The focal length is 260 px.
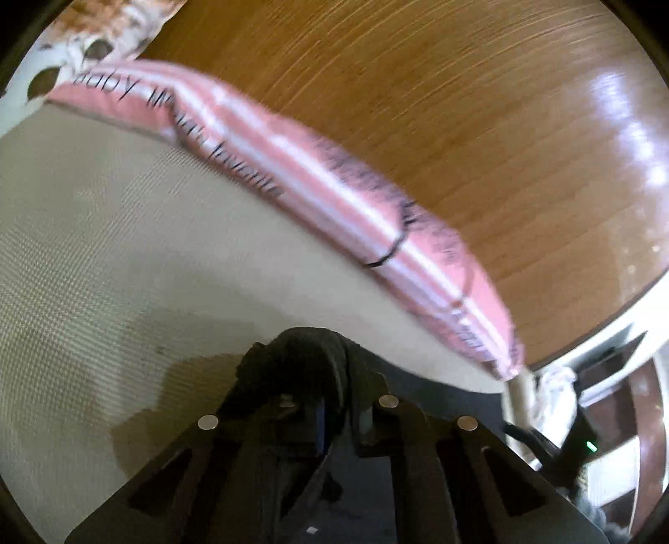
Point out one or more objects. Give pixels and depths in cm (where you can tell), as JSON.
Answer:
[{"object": "beige ribbed mattress", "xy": [125, 250], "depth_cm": 12.1}, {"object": "wooden headboard", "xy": [460, 104], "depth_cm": 28.1}, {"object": "pink striped pillow", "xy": [334, 201], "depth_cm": 22.6}, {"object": "flowered cushion", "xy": [84, 37]}, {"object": "black pants", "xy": [301, 356], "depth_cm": 10.4}]

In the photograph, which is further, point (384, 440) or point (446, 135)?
point (446, 135)

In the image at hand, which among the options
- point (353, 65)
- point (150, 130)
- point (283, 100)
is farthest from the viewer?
point (283, 100)

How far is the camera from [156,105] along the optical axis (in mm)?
136

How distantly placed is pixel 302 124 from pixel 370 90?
0.12 meters

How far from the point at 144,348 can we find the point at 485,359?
0.55 metres

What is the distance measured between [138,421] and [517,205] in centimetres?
59.0

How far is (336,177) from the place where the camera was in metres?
0.22

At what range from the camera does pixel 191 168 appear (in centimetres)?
18.1

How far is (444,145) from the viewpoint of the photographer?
0.34 metres

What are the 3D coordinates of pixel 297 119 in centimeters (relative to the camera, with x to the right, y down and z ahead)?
(-5.8, -24.5, 32.7)

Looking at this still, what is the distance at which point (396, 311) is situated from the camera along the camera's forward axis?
314mm

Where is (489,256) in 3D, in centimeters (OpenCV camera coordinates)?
(33.9, -5.8, 49.5)

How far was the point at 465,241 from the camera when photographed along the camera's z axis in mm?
476

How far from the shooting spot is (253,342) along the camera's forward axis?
16.6 cm

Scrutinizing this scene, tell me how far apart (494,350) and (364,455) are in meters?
0.48

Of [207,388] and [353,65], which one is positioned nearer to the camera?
[207,388]

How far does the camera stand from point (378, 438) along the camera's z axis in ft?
0.21
